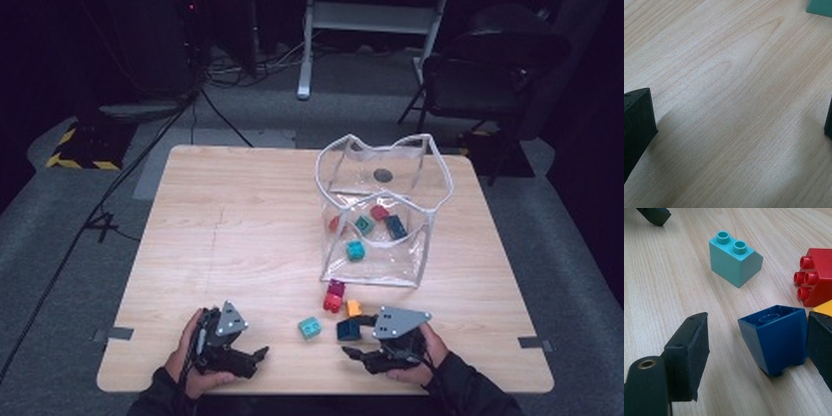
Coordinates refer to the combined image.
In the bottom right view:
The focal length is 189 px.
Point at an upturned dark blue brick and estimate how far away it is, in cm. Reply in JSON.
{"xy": [776, 338], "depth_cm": 10.3}
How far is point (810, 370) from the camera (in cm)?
12.0
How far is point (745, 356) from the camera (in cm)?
12.2
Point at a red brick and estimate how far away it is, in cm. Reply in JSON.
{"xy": [819, 275], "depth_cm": 12.3}
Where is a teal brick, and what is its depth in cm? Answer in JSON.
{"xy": [735, 257], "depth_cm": 13.1}
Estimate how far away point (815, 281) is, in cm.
12.7
